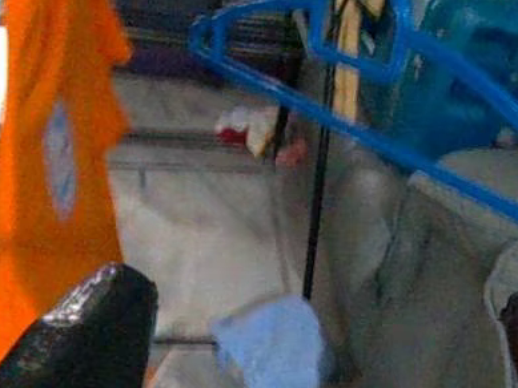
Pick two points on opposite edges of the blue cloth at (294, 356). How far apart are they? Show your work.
Actual size ≈ 17.1 cm
Edge pixels: (243, 375), (326, 345)
Size in the image = √((326 − 243)² + (375 − 345)²) = 88 px
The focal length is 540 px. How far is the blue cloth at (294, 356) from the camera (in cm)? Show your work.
Depth = focal length × actual size ÷ size in the image = 540 × 17.1 ÷ 88 = 104.9 cm
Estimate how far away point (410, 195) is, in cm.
72.5
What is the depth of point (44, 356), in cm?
6.7
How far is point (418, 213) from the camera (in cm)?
71.0
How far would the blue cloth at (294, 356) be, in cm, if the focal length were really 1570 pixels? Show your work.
Depth = focal length × actual size ÷ size in the image = 1570 × 17.1 ÷ 88 = 305.1 cm
